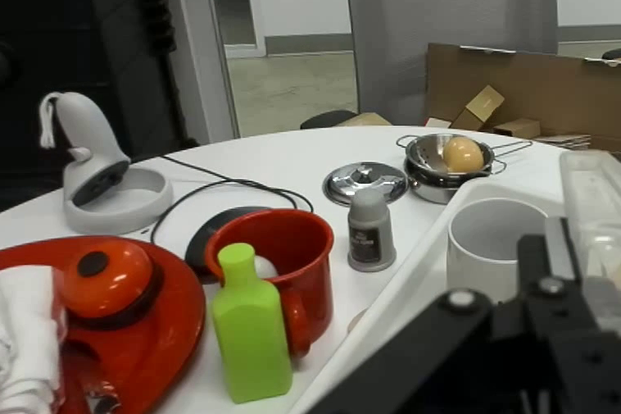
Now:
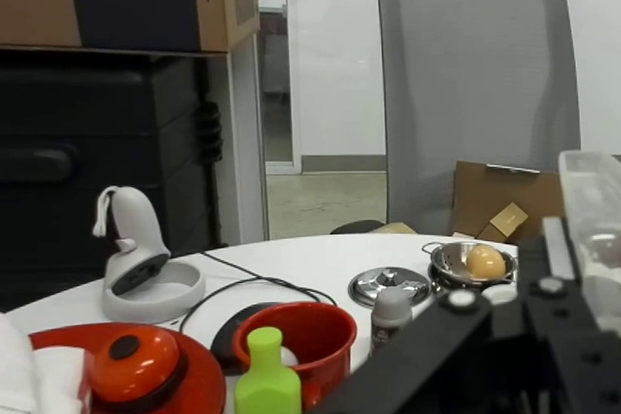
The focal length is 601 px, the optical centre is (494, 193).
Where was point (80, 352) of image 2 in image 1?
[47, 269]
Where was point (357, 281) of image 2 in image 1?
[332, 178]
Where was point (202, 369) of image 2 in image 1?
[178, 279]
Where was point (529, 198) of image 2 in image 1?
[506, 80]
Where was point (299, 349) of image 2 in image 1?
[276, 257]
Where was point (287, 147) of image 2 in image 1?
[248, 27]
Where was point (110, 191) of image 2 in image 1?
[52, 98]
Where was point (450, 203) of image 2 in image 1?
[423, 88]
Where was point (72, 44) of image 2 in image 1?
out of view
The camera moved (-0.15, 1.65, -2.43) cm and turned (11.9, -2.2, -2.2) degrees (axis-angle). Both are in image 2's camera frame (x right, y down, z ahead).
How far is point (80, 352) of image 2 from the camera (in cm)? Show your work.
In image 1: (47, 269)
Lens distortion: small
With the camera's turn undone = (47, 269) rotated by (-11.9, 2.2, 2.2) degrees = (58, 380)
Disparity in y = 380 - 352 = 28 px
Pixels from centre = 380 - 193 = 187 px
Depth = (focal length × move down - pixels from centre × move ahead) / disparity = (601 × 1.65 - 187 × (-2.43)) / 28 = (991.65 - (-454.41)) / 28 = 1446.06 / 28 = 51.6 cm
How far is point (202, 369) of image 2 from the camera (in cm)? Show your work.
In image 1: (178, 279)
Lens distortion: small
With the camera's turn undone = (178, 279) rotated by (-11.9, 2.2, 2.2) degrees = (186, 397)
Disparity in y = 397 - 369 = 28 px
Pixels from centre = 397 - 193 = 204 px
Depth = (focal length × move down - pixels from centre × move ahead) / disparity = (601 × 1.65 - 204 × (-2.43)) / 28 = (991.65 - (-495.72)) / 28 = 1487.37 / 28 = 53.1 cm
